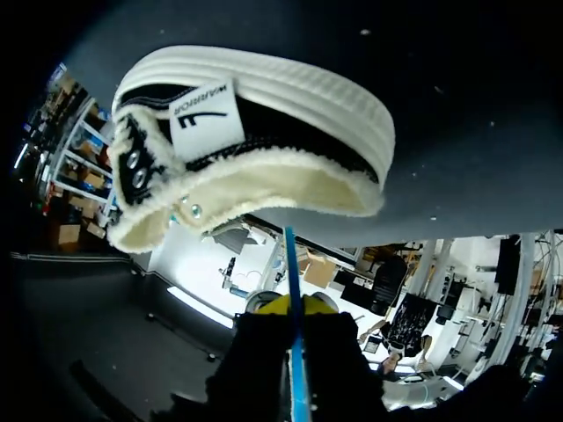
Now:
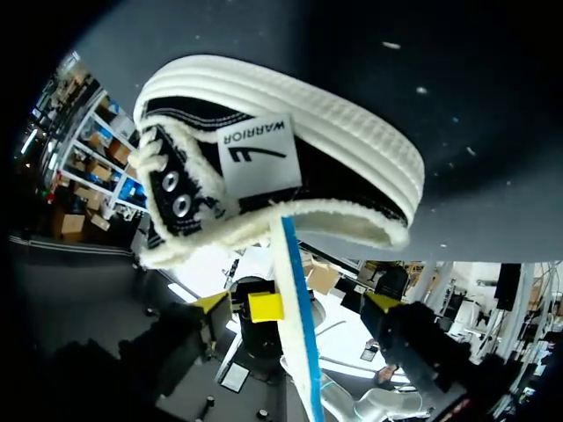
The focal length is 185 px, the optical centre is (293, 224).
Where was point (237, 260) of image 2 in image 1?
[233, 259]
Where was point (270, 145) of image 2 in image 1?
[213, 107]
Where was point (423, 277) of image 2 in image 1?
[422, 266]
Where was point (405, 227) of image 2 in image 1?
[374, 182]
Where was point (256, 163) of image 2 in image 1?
[200, 126]
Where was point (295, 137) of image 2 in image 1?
[236, 96]
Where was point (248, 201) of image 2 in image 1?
[194, 163]
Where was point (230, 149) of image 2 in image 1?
[179, 118]
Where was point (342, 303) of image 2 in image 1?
[342, 296]
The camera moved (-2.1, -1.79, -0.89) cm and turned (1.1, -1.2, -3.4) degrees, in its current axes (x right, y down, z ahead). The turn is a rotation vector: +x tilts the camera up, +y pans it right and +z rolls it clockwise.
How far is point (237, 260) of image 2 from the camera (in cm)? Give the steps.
Same point in image 1: (233, 259)
Lens distortion: small
Corrected for the turn = (233, 259) rotated by (-1.1, 1.2, 3.4) degrees = (235, 259)
Parallax in x = 235 − 237 = -2 px, too small to triangulate
Depth ≈ 194.4 cm
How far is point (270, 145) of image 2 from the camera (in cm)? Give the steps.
Same point in image 1: (213, 107)
Lens distortion: too large to triangulate
Depth ≈ 7.4 cm
